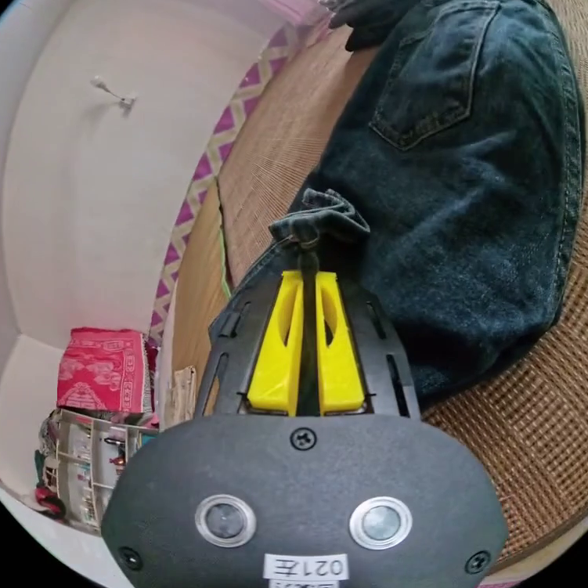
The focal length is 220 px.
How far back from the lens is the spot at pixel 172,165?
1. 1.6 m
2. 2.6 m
1. 1.6 m

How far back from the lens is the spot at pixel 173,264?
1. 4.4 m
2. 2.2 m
2. 2.2 m

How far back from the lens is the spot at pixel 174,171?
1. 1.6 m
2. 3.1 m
1. 1.6 m

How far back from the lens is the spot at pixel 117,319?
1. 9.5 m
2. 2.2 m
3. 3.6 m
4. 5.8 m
2. 2.2 m

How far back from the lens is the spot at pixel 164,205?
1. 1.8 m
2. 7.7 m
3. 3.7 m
1. 1.8 m

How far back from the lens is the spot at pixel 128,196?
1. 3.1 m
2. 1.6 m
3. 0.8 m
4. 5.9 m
2. 1.6 m

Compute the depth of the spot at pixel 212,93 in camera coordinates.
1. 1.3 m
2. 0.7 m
1. 1.3 m

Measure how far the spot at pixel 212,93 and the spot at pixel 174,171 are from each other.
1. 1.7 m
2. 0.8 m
2. 0.8 m

